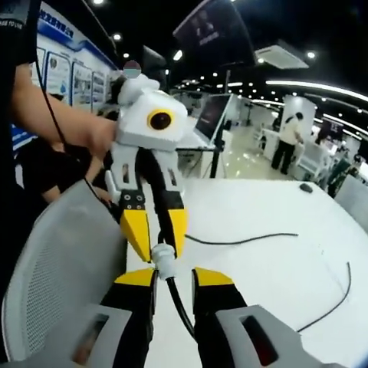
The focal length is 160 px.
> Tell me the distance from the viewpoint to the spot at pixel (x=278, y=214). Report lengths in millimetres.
543 millimeters
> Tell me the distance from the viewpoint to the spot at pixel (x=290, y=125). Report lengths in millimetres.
2814 millimeters
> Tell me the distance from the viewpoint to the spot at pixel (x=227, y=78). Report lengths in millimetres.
628 millimeters
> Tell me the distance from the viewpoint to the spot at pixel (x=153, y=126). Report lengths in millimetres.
158 millimeters
